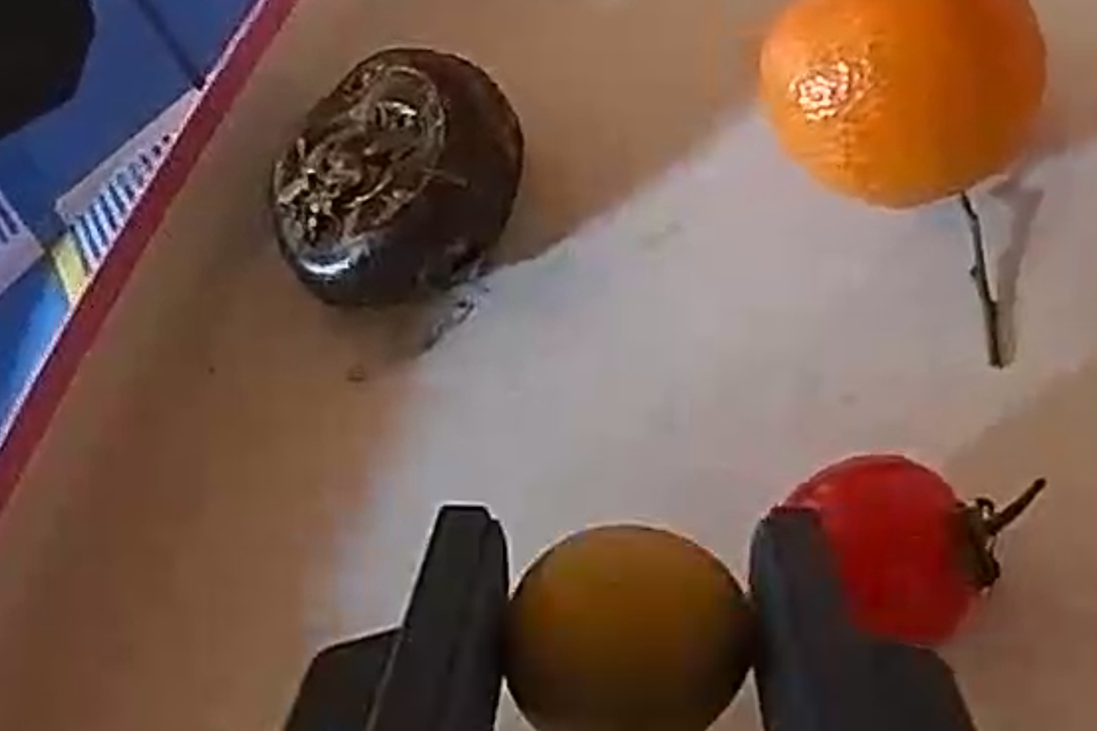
Scanning the picture left to right like English text, which would you reach first, the yellow-green round fruit seen at (623,618) or the dark brown fruit seen at (402,161)? Answer in JSON.
=> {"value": "the dark brown fruit"}
If tape were laid horizontally from the left edge of the picture, which would it reach only using more tape, the yellow-green round fruit seen at (623,618) or the dark brown fruit seen at (402,161)? Answer in JSON.
=> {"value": "the yellow-green round fruit"}
With pixel rows counted downward from the top edge, which has the smaller row number, the dark brown fruit seen at (402,161) or the yellow-green round fruit seen at (623,618)? Answer in JSON.
=> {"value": "the dark brown fruit"}
Which side of the photo, bottom or top, should a crop start from so that the small red fruit seen at (909,547) disappears before the dark brown fruit seen at (402,161)? Answer in JSON.
=> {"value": "bottom"}
